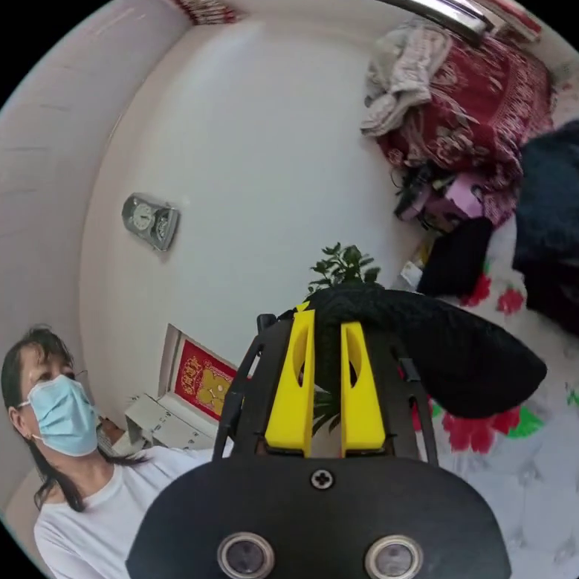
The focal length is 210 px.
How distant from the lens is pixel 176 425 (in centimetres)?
139.6

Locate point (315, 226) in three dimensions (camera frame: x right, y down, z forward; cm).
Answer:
(11.8, -30.2, 97.2)

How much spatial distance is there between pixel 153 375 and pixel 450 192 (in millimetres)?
2110

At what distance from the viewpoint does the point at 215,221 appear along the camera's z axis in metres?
1.066

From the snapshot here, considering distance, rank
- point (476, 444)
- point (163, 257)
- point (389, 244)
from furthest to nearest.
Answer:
point (163, 257), point (389, 244), point (476, 444)

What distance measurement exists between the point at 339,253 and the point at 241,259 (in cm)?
62.0

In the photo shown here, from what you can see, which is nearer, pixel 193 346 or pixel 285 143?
pixel 285 143

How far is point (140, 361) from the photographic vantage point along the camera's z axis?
1.409 m

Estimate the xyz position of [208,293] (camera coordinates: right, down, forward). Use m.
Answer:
(-0.465, 0.013, 1.158)

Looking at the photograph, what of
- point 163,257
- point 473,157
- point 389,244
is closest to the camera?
point 473,157

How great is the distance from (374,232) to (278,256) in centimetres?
47.6

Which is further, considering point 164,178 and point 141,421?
point 141,421

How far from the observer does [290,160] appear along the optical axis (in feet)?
3.058

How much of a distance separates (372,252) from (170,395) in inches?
76.58

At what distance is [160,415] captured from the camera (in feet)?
4.611

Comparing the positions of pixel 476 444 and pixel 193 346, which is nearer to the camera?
pixel 476 444

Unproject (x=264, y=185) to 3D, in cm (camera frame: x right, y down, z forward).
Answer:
(-13.0, -51.6, 98.1)

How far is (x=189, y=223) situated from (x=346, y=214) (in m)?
0.841

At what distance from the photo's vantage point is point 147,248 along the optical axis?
1.170 meters

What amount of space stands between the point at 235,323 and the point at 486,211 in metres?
1.251

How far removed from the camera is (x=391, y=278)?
93.8 cm

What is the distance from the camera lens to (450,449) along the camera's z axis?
249 millimetres

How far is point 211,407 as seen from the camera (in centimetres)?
149.9
